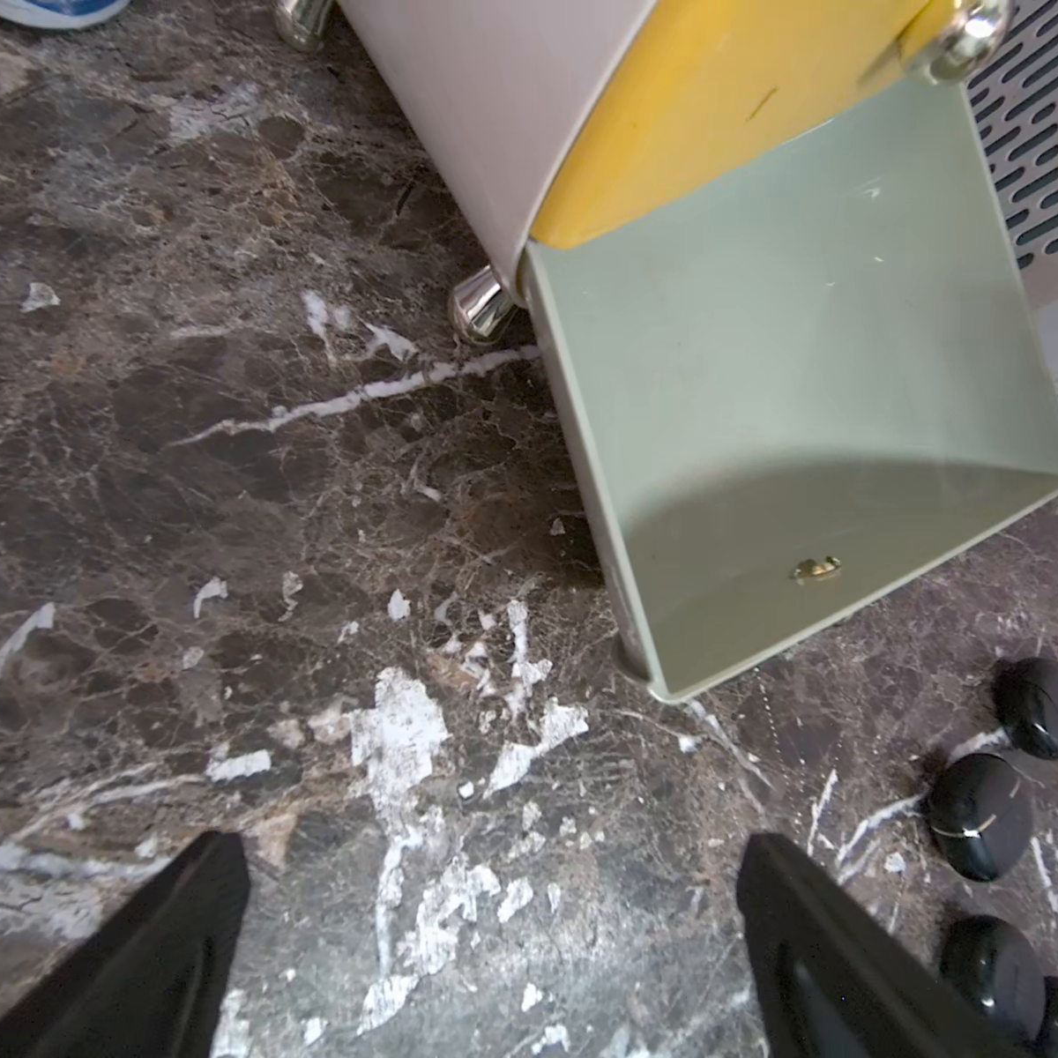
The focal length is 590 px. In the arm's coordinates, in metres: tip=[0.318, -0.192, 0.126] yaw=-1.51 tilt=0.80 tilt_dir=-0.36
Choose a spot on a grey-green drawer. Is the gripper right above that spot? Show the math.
Grey-green drawer: at (790, 366)
Spot straight below the gripper: (359, 770)
Offset right in the picture ≈ 0.154 m
Offset up in the picture ≈ 0.142 m
Picture right, in the arm's axes = (cos(yaw), sin(yaw)) = (cos(-1.51), sin(-1.51)) = (0.061, -0.998)
Picture up, in the arm's axes = (-sin(yaw), cos(yaw)) = (0.998, 0.061)
Move = offset right × picture right + offset up × picture up = 0.154 × (0.061, -0.998) + 0.142 × (0.998, 0.061) = (0.151, -0.145) m
New position = tip + move = (0.318, -0.192) + (0.151, -0.145) = (0.469, -0.337) m
Distance to move = √(0.151² + (-0.145)²) = 0.209 m
Lined up (within 0.02 m)? 0.209 ≥ 0.02, so no
